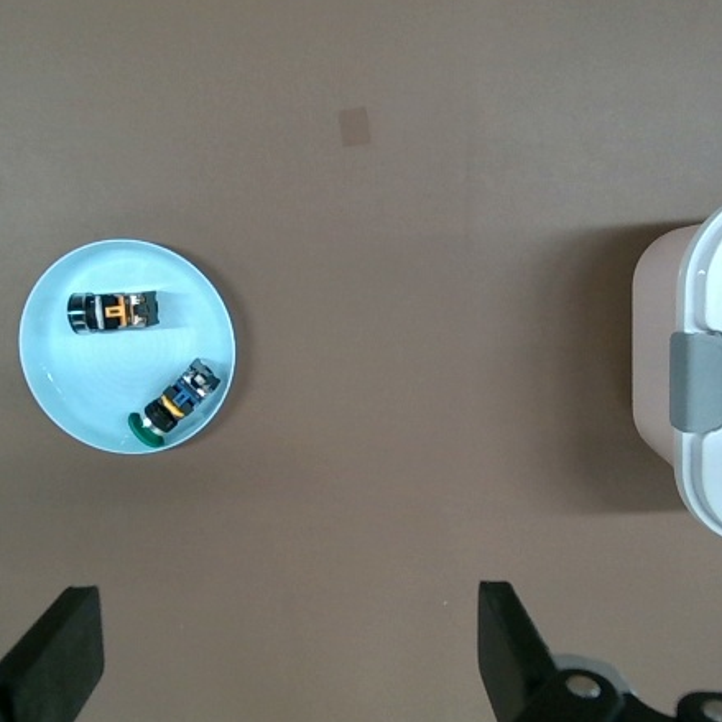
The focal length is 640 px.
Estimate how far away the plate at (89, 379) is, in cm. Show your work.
Real size ≈ 18.4 cm
Opposite edges: (20, 347), (234, 347)
Size in pixels = 234 - 20 = 214 px
Distance from the camera = focal length × real size / size in pixels = 640 × 18.4 / 214 = 55.0 cm
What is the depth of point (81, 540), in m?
0.589
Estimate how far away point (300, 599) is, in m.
0.594
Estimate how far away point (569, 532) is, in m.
0.578
